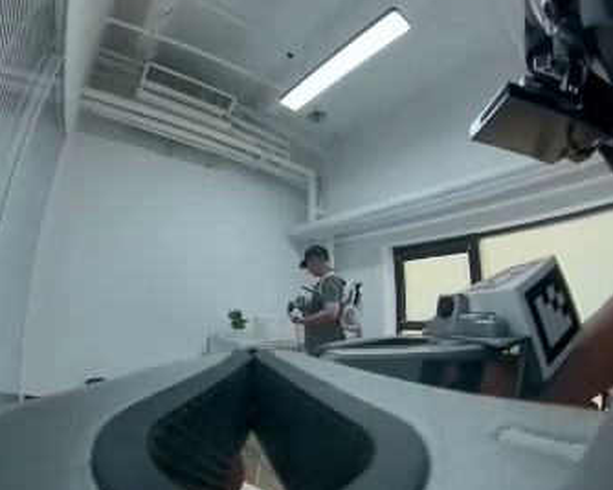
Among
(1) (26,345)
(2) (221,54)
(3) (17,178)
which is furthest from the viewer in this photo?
(2) (221,54)

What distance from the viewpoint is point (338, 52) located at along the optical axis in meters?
1.777

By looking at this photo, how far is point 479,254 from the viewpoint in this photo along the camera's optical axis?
272.0 cm

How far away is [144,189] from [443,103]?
3246 mm

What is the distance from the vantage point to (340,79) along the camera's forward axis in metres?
2.655

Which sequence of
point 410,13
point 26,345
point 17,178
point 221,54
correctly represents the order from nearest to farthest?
point 17,178 → point 26,345 → point 410,13 → point 221,54

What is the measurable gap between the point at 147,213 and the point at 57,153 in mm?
999

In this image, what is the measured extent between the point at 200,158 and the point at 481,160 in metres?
2.893

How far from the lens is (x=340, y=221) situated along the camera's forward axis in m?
3.086

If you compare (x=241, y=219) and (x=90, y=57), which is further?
(x=241, y=219)

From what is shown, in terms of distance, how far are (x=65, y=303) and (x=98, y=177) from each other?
1197mm

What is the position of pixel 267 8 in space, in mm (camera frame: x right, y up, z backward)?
(-259, 1973, -1833)

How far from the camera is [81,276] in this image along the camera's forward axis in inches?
75.80

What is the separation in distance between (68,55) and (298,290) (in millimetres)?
3349

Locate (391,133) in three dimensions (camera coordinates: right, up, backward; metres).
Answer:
(1.023, 1.281, -3.079)

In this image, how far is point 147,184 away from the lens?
2416 mm

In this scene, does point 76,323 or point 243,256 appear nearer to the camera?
point 76,323

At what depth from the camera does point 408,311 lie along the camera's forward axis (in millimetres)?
3138

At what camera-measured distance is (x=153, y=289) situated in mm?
2381

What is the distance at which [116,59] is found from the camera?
1889 mm

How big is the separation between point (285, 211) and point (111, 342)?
251.0 cm

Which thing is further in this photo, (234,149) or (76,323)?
(234,149)

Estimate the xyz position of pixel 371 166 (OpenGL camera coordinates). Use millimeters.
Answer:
(789, 925, -3232)
